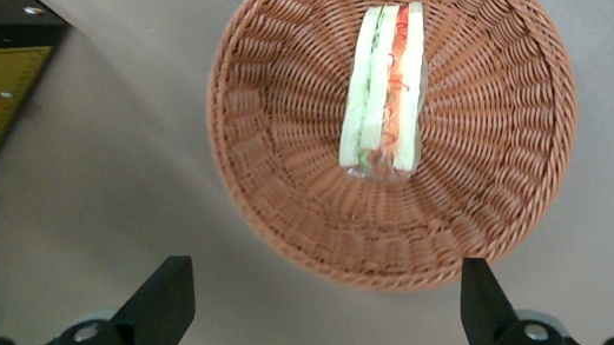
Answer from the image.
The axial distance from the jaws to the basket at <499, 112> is 23.5 cm.
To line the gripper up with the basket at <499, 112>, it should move 12.9 cm right and 1.8 cm up.
